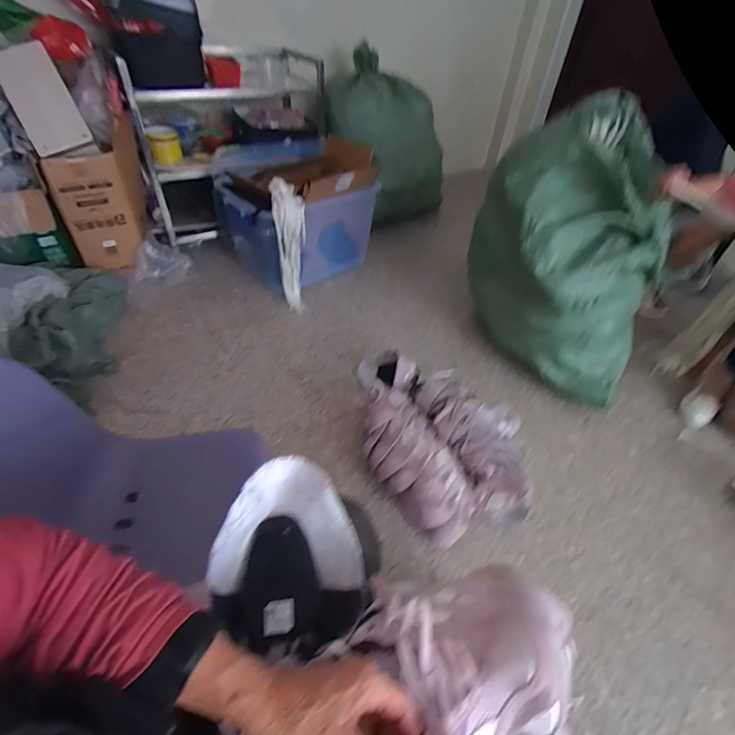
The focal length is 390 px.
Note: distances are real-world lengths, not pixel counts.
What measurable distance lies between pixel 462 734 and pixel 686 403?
1352 mm

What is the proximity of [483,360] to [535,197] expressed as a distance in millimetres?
542

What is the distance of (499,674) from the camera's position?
352 millimetres

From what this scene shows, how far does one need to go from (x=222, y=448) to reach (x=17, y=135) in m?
1.468

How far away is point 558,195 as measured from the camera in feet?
3.572

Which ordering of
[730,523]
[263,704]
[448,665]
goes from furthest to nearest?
[730,523] > [448,665] > [263,704]

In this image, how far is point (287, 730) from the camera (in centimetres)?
27.7

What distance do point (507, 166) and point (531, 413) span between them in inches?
29.85

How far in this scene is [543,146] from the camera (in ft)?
3.682

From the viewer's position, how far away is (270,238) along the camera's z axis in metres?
1.444

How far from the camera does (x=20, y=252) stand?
5.015ft

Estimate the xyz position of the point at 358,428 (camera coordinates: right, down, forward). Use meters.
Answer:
(-0.025, 0.179, 1.158)

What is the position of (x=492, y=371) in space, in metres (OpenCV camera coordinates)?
(0.430, 0.014, 1.357)

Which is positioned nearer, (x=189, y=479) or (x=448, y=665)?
(x=448, y=665)

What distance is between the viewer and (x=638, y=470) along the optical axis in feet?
3.699

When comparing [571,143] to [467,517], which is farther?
[571,143]

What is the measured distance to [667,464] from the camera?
1153 millimetres

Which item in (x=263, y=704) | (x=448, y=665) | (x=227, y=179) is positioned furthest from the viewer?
(x=227, y=179)

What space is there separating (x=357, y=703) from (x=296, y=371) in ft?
3.475

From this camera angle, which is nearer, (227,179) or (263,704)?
(263,704)

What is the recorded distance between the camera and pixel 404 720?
1.046 ft

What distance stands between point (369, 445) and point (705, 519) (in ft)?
2.936

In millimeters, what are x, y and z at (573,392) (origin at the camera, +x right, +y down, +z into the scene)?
(661, 81, 1264)
